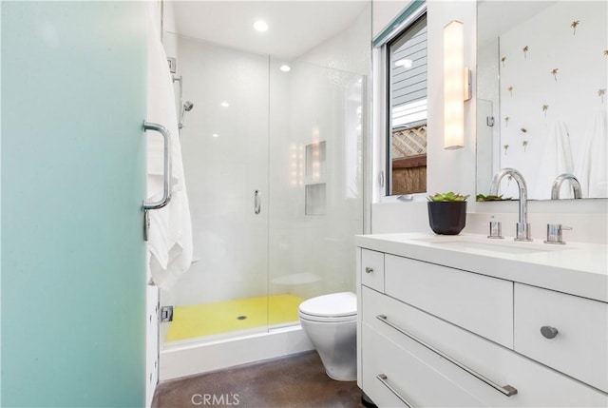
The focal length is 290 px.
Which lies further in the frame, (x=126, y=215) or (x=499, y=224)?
(x=499, y=224)

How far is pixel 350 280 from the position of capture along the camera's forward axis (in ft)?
7.56

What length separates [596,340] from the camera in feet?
1.86

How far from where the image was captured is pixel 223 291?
2639 mm

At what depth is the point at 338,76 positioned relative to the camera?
8.14ft

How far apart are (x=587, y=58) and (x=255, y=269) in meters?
2.50

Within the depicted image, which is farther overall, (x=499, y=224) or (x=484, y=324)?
(x=499, y=224)

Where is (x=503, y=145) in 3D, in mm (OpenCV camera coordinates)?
(907, -264, 1335)

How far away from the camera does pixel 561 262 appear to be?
69 centimetres

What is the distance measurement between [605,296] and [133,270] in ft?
3.54

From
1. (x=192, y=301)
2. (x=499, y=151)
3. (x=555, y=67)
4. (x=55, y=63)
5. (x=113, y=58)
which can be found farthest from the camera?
(x=192, y=301)

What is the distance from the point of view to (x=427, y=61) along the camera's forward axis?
1767 millimetres

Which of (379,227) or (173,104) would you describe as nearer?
(173,104)

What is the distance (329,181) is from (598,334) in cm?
207

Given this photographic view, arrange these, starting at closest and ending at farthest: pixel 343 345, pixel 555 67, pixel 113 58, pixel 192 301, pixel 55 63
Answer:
pixel 55 63
pixel 113 58
pixel 555 67
pixel 343 345
pixel 192 301

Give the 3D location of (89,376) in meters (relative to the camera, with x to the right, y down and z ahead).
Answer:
(-0.38, 0.30, 0.51)

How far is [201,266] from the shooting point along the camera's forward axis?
2.55 metres

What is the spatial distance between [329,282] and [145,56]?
6.71 feet

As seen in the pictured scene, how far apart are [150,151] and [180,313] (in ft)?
5.54

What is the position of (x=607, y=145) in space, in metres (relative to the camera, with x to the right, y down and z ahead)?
(1.02, -0.19, 0.99)

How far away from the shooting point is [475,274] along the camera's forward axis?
2.66 ft

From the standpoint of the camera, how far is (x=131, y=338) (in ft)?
2.70

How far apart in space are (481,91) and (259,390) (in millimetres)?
1930
